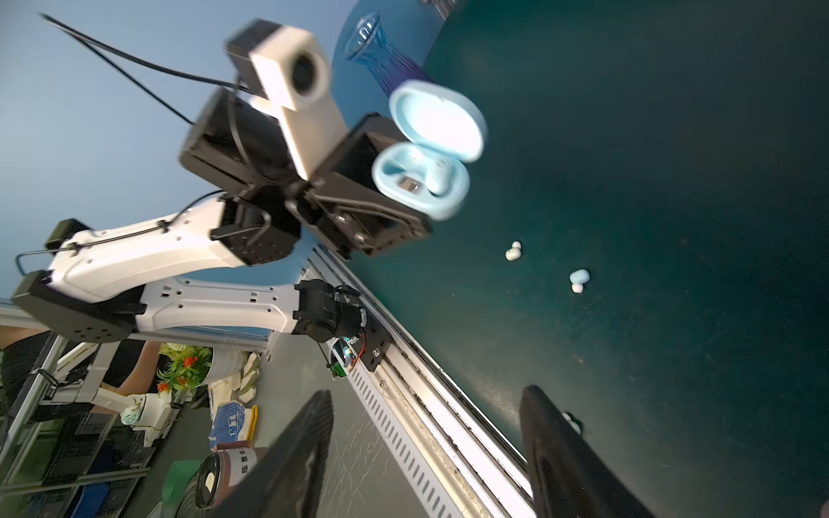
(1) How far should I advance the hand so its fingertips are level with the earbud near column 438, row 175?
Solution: 0.088 m along the approach axis.
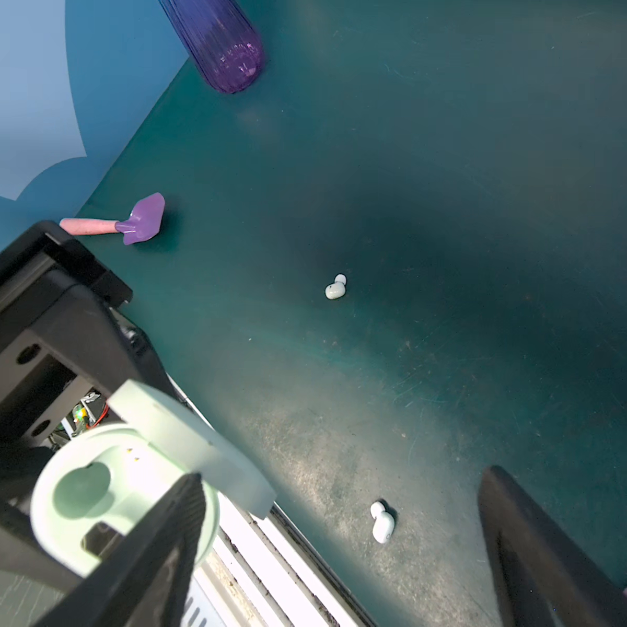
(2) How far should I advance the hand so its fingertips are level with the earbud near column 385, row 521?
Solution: 0.125 m along the approach axis.
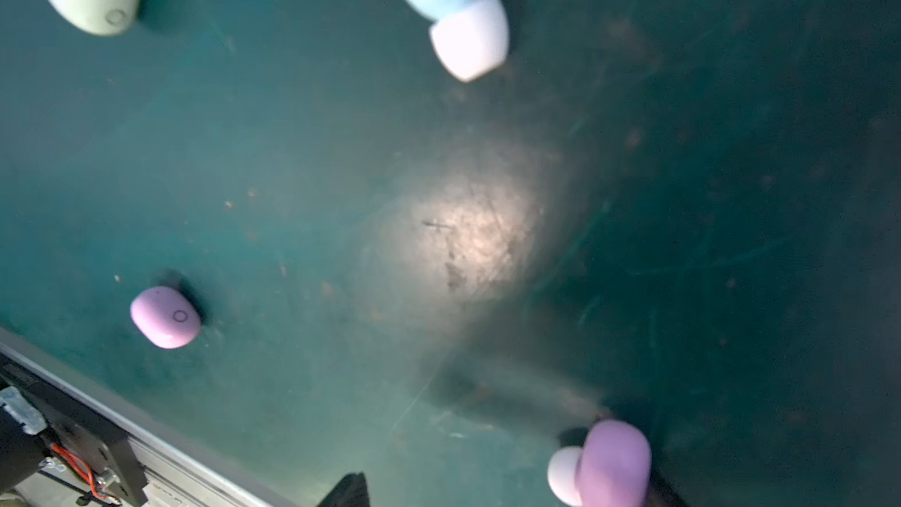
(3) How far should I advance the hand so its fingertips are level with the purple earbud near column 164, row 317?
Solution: 0.048 m along the approach axis.
